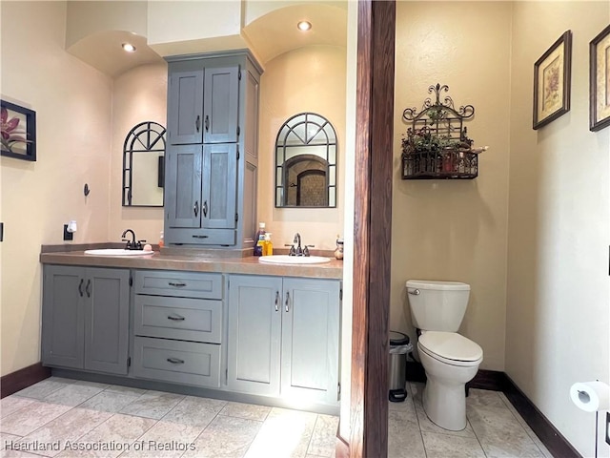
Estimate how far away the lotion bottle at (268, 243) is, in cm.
239.5
